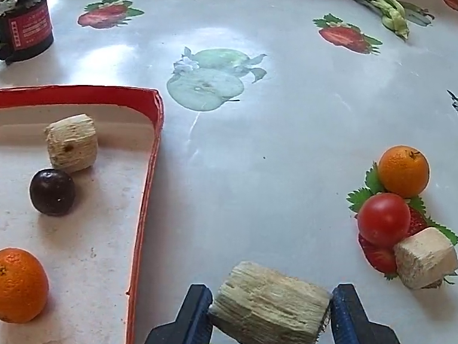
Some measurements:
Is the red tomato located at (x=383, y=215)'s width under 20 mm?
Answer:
no
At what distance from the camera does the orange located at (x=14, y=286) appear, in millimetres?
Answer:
133 mm
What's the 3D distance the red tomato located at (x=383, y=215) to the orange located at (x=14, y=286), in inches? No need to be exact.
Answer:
8 in
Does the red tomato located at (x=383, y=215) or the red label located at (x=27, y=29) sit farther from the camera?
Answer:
the red label
